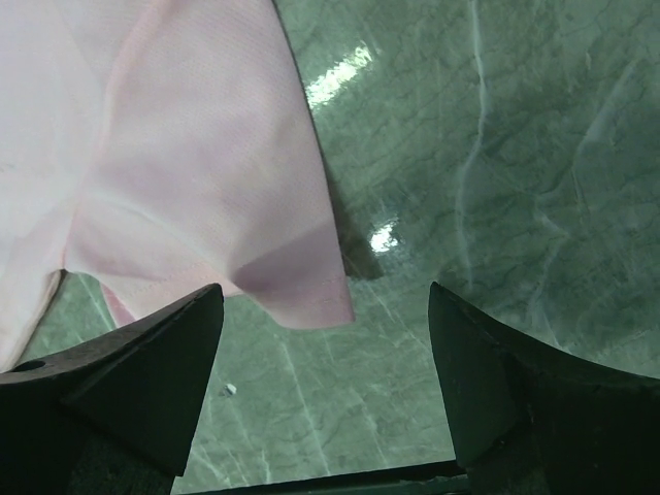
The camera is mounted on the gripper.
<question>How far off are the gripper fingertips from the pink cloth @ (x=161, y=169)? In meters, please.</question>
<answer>Approximately 0.092 metres.</answer>
